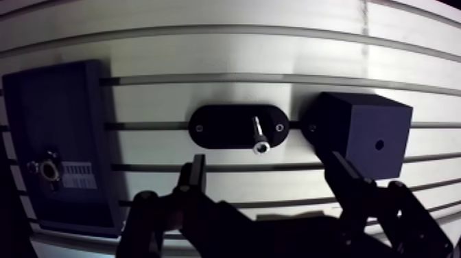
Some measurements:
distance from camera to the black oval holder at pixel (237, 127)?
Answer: About 263 millimetres.
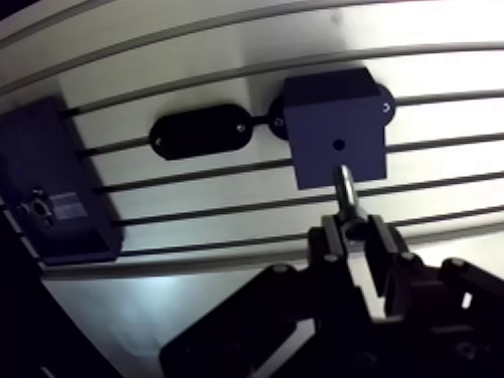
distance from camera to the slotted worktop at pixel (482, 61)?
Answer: About 314 millimetres.
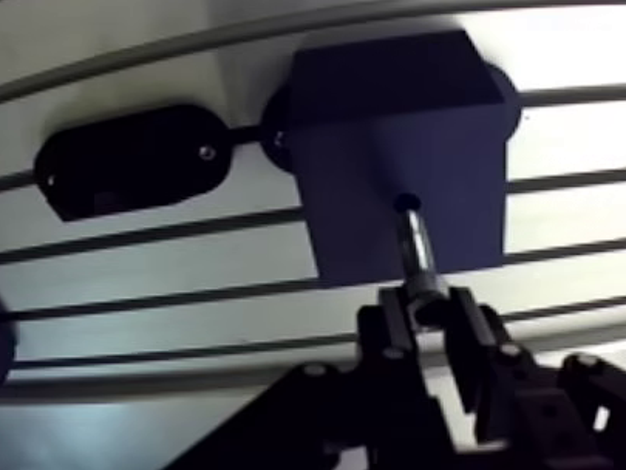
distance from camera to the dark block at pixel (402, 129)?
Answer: About 191 millimetres.
